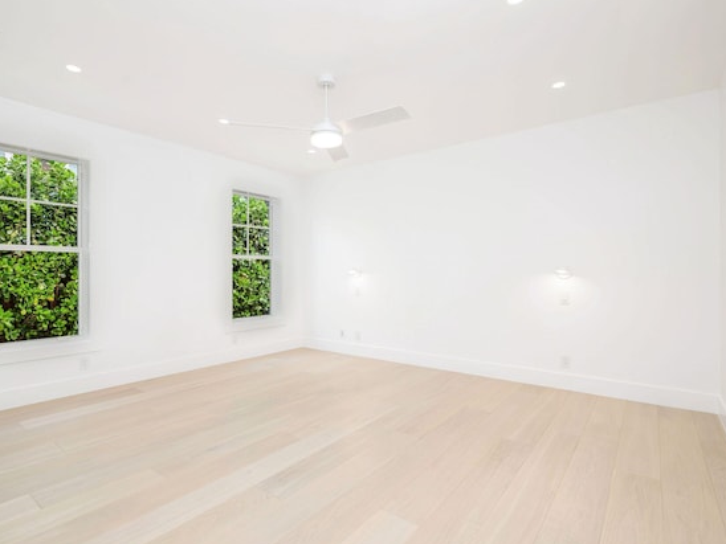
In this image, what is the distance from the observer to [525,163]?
452 centimetres

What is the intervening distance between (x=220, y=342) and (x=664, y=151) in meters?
5.64

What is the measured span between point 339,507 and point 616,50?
11.9 ft

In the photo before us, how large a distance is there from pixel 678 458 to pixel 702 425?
879mm

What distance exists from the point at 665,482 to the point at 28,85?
18.8 feet

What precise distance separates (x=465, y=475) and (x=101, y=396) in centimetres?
371

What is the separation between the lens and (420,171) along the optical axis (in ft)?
17.5

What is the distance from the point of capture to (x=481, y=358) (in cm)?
482

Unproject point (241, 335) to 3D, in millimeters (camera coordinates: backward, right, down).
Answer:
(-5652, -1833, 957)

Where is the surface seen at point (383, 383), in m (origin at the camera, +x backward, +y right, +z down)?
(-4.47, 0.23, 1.31)

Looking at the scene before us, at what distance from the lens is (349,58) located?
2.94 m

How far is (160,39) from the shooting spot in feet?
8.70

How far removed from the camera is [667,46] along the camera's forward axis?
2840mm

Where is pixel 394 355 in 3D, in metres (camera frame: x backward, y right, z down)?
(-5.53, 0.44, 1.22)

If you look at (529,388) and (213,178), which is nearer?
(529,388)

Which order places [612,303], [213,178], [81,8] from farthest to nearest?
[213,178], [612,303], [81,8]

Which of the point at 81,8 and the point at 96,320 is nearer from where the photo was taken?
the point at 81,8

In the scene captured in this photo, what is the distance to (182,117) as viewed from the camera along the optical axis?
13.1ft

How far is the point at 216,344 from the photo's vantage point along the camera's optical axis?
5320mm

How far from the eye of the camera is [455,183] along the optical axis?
504cm

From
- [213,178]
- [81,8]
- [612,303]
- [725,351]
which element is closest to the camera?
[81,8]

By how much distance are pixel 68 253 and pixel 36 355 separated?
3.60ft

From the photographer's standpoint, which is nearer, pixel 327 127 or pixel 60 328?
pixel 327 127
